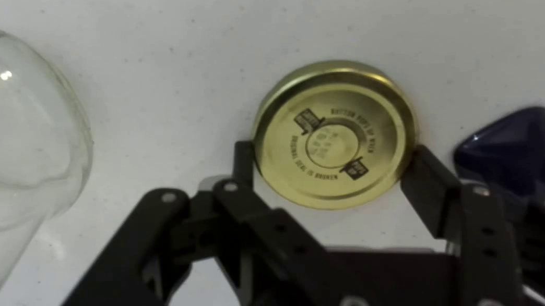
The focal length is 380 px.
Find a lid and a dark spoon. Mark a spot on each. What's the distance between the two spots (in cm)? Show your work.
Lid: at (333, 139), depth: about 15.3 cm
Dark spoon: at (523, 155), depth: about 15.0 cm
Difference across the image: about 7.4 cm
Depth difference = 15.3 - 15.0 = 0.3 cm
Straight-line distance = sqrt(difference across the image^2 + depth difference^2) = sqrt(7.4^2 + 0.3^2) = 7.4 cm
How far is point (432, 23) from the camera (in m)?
0.137
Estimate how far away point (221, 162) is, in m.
0.172
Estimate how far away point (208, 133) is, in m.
0.164
